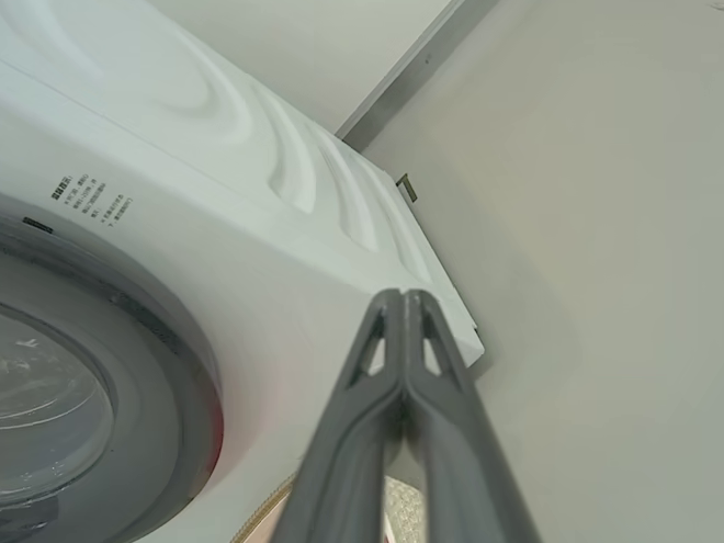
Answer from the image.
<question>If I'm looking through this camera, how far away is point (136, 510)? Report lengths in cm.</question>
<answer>Around 54 centimeters.</answer>
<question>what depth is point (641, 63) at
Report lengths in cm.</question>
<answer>The depth is 63 centimeters.</answer>
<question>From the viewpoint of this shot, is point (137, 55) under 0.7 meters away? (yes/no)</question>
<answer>Yes</answer>
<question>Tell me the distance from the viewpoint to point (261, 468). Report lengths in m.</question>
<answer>0.60 meters from the camera.</answer>
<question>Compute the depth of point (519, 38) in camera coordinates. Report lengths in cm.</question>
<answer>Roughly 83 centimeters.</answer>
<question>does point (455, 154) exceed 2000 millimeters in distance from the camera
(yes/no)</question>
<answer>No</answer>
